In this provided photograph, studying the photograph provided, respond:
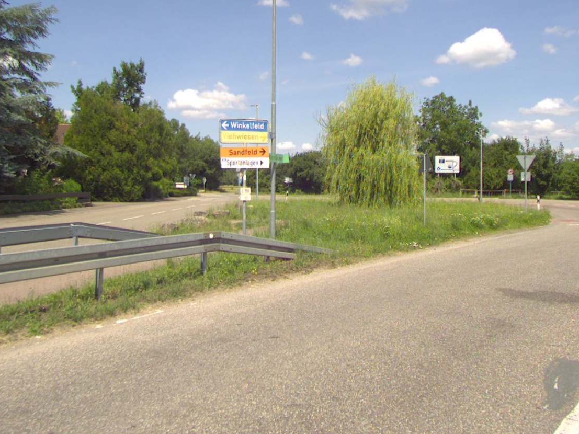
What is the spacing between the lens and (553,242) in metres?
15.0

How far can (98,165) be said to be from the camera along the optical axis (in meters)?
41.3

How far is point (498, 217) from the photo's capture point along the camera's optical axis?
20.7m

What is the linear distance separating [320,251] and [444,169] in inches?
2328

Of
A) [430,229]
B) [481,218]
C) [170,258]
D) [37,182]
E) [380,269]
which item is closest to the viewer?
[170,258]

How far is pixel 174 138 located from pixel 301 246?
57.0 meters

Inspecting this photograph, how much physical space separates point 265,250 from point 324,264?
1.25 m

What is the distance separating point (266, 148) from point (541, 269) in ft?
18.2

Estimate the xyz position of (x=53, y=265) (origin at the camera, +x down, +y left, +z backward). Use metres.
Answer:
(0.54, 2.69, -5.79)

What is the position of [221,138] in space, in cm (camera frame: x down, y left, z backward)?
(-146, 133, -996)

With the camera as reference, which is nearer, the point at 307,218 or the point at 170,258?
the point at 170,258

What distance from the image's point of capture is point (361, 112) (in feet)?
119

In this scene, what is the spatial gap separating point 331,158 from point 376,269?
28503 mm

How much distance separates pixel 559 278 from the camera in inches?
351

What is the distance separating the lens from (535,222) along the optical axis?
23.0m

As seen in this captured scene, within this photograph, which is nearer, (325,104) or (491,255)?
(491,255)

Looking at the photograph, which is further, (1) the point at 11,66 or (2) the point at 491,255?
(1) the point at 11,66

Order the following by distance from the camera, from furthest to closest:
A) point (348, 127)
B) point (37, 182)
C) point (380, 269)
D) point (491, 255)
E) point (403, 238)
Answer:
point (348, 127), point (37, 182), point (403, 238), point (491, 255), point (380, 269)

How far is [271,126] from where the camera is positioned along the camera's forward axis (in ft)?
39.7

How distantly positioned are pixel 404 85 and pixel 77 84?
128 feet

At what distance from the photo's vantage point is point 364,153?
36.5 meters

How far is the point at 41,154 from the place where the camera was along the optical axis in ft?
102

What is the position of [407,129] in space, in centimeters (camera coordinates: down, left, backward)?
(-624, -862, -3852)
